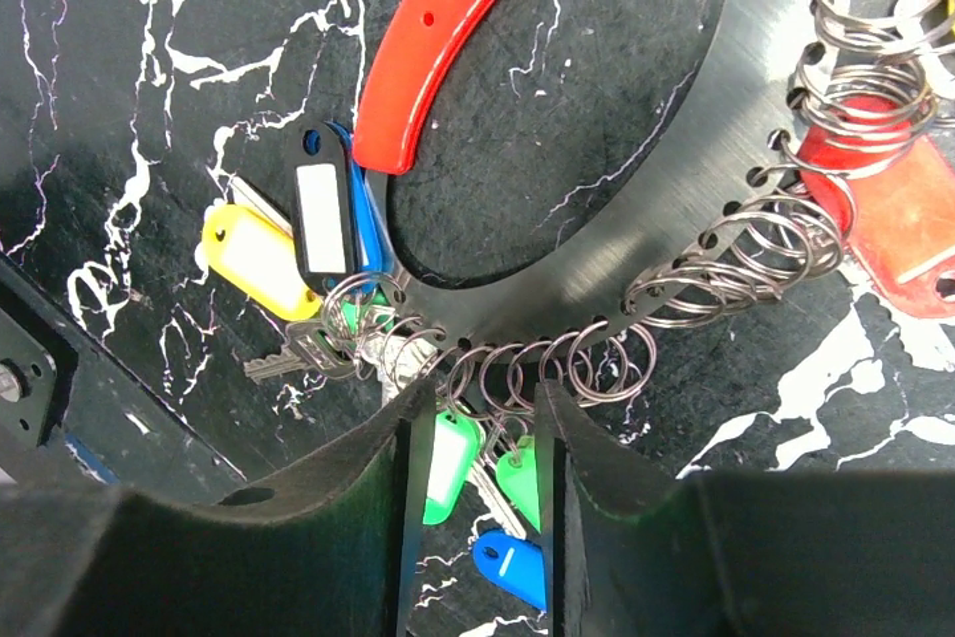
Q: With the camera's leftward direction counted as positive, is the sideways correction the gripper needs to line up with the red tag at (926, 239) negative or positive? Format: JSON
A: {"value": "negative"}
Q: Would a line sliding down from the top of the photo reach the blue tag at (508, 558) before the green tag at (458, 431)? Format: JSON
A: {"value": "no"}
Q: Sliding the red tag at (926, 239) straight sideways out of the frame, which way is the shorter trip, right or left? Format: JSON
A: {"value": "right"}
